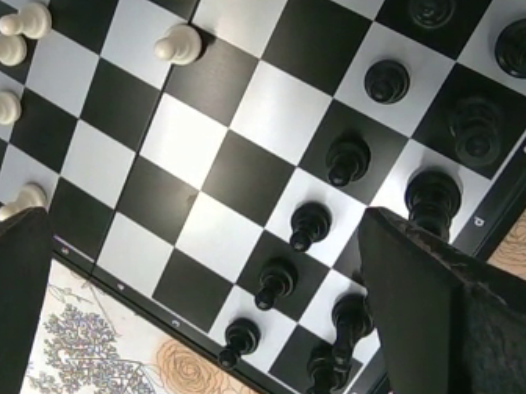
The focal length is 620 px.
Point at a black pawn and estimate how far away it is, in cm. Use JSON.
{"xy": [241, 335], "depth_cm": 26.8}
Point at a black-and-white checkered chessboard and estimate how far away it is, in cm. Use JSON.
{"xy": [176, 171], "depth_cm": 26.5}
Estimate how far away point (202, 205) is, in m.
0.27
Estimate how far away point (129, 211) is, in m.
0.28
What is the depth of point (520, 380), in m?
0.07
